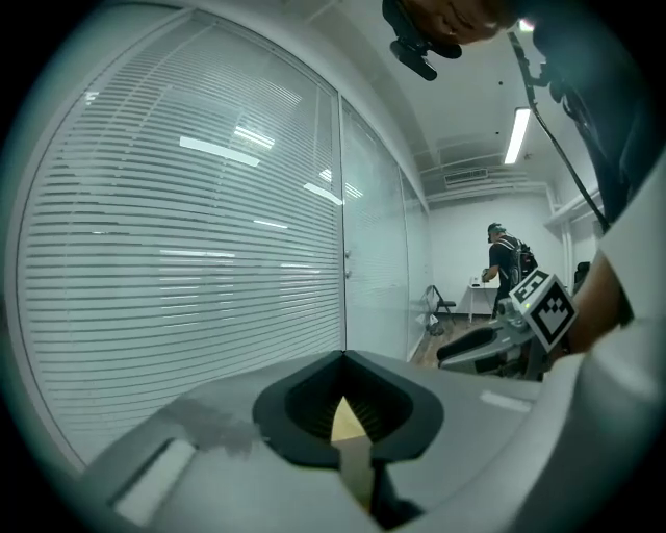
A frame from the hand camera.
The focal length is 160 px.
Estimate the extra distance from the camera to pixel x=351, y=186 compared with pixel x=253, y=154. Give it in centimeters. Round it.
=> 38
Tell me the distance between the camera and pixel x=465, y=223. Give it in centimeters. Round it.
=> 276
What is the depth value of pixel x=358, y=233 in centimeters? Round it.
=> 84
Who's farther from the camera here, pixel x=356, y=147 or pixel x=387, y=331?
=> pixel x=387, y=331
